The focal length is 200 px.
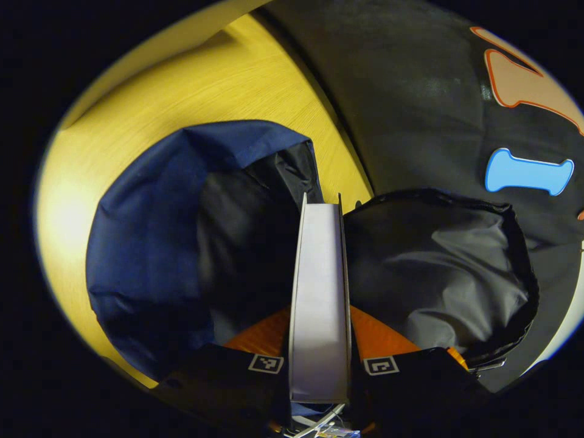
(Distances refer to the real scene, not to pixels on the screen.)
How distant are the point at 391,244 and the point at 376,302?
6.4 centimetres

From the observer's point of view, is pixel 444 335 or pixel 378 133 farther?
pixel 378 133

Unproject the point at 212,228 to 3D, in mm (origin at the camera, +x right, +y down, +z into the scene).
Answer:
(-79, 10, 184)

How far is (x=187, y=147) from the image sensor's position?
5.34 inches

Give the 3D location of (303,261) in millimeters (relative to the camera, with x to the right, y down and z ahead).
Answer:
(8, 36, 142)

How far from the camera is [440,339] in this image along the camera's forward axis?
9.7cm

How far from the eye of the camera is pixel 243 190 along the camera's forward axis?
209mm

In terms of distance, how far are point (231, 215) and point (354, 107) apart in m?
0.36

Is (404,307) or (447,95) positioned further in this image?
(447,95)

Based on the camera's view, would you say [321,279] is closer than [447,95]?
Yes

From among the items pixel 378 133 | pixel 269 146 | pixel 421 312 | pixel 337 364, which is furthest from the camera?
pixel 378 133

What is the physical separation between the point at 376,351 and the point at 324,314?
44mm

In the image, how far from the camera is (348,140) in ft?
1.56

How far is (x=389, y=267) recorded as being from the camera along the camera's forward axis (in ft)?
0.52

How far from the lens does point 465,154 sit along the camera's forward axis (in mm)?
272

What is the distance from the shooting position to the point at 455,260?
12.5 cm

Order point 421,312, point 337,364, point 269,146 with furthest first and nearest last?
1. point 269,146
2. point 421,312
3. point 337,364

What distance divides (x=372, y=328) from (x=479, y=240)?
0.437ft

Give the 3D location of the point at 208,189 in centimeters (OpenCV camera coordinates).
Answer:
(-8.4, -3.3, 18.2)

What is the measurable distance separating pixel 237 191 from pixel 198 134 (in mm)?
87

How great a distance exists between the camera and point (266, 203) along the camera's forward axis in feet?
0.76

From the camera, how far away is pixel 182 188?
0.509 ft

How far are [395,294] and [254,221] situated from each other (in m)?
0.16
